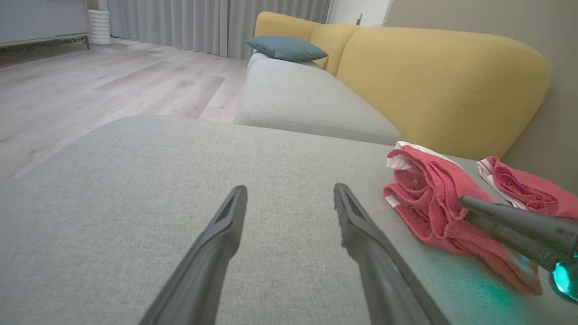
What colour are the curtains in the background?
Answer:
Grey
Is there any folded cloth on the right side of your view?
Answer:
Yes, there is.
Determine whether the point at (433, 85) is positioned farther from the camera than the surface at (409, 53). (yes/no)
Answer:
No
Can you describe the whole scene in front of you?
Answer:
I see a living area with a sofa that has grey seating and a yellow back, with a cushion resting on it. Folded red and white cloths lie on the grey surface to the right, where a dark gripper-like arm reaches in, and my two gripper fingers are at the bottom. Behind are a light wood-look floor and long grey curtains.
